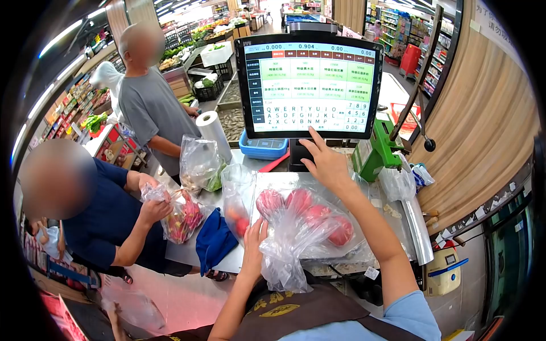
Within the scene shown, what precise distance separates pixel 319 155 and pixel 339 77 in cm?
19.6

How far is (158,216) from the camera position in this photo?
1.513 ft

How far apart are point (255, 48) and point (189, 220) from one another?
62.2 cm

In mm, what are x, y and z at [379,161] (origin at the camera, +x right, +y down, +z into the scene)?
(377, -51, 577)

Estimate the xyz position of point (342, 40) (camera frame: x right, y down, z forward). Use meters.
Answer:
(0.131, -0.280, 0.262)

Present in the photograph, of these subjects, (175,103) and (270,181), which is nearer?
(270,181)

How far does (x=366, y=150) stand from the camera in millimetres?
598

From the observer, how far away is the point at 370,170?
63.9 cm

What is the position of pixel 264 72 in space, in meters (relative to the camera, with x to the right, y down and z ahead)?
(-0.033, -0.237, 0.349)

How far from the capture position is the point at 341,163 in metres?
0.361

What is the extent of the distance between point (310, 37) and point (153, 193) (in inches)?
23.46

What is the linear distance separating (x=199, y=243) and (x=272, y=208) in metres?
0.376

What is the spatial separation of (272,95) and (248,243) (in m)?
0.371

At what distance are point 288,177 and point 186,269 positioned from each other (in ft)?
2.752

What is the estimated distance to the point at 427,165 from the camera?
22.91 inches

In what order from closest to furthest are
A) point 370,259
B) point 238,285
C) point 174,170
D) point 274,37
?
point 274,37, point 238,285, point 370,259, point 174,170

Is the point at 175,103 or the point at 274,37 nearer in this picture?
the point at 274,37

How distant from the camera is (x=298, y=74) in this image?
1.143 feet

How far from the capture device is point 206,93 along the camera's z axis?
7.966 feet

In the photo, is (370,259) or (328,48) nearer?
(328,48)

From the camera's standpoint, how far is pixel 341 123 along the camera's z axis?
0.425m

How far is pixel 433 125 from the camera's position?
0.492 meters

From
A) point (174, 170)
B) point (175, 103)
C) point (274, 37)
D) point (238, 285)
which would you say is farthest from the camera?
point (174, 170)
